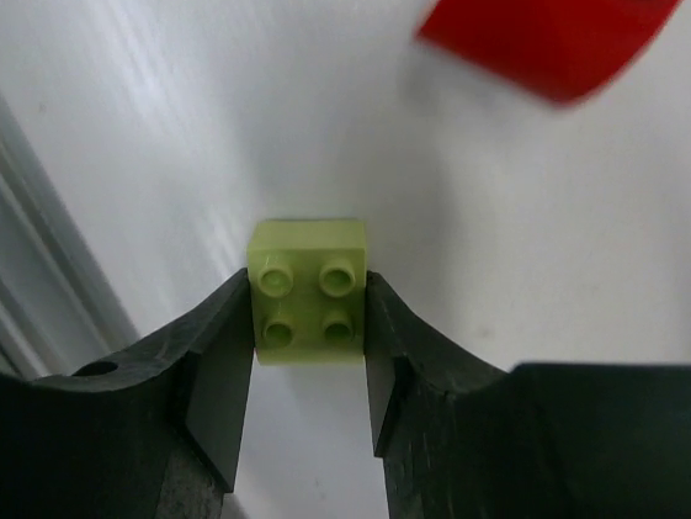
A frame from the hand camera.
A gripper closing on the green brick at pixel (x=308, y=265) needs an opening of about 3.1 centimetres.
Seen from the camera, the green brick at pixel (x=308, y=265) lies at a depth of 12.9 centimetres.
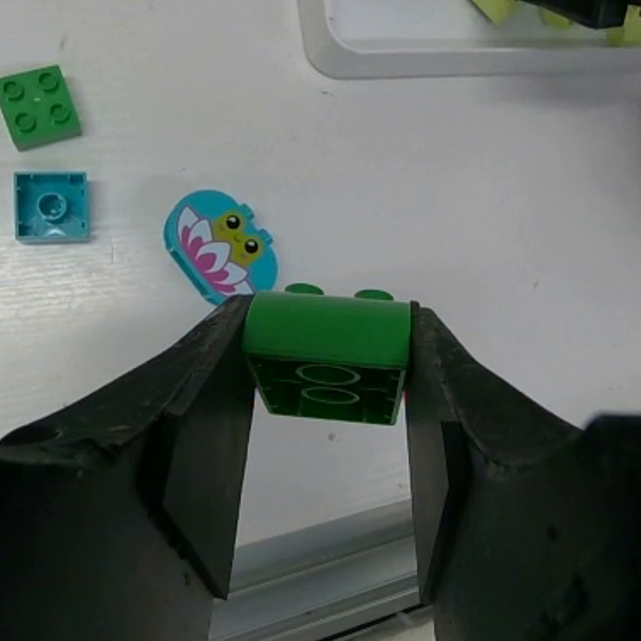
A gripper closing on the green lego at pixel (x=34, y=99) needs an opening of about 3.1 centimetres.
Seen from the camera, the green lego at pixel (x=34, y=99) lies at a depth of 31.4 centimetres.
